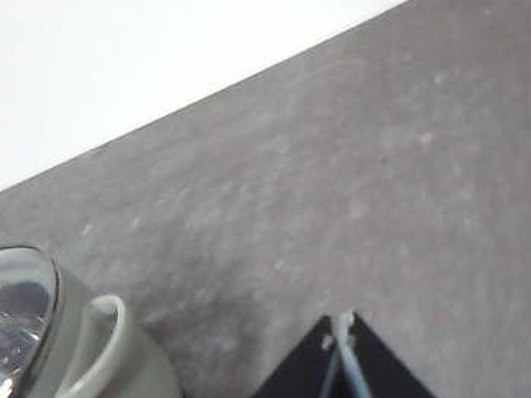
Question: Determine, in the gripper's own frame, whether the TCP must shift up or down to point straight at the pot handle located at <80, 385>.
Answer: Down.

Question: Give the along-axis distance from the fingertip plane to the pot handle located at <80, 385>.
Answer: 169 mm.

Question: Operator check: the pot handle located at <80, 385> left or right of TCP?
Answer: Left.

